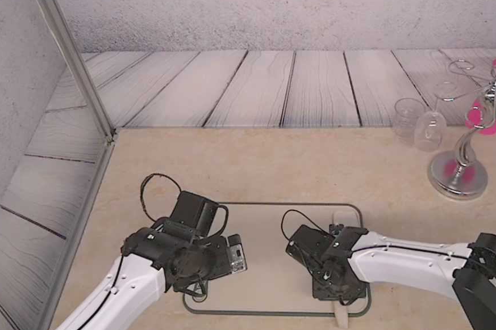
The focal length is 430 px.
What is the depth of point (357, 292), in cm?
80.9
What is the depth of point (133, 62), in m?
1.107
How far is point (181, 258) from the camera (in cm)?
58.2
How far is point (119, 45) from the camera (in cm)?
106.9
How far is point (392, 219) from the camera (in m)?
1.043
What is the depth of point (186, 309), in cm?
89.2
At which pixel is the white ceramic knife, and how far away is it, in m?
(342, 313), 0.866 m
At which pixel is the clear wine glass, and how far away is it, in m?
(429, 128), 1.037 m
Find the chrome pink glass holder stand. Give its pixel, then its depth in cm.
(451, 175), 111.8 cm
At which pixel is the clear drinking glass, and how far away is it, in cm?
(405, 110), 121.9 cm
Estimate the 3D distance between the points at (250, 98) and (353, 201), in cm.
40.1
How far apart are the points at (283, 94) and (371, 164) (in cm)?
30.8
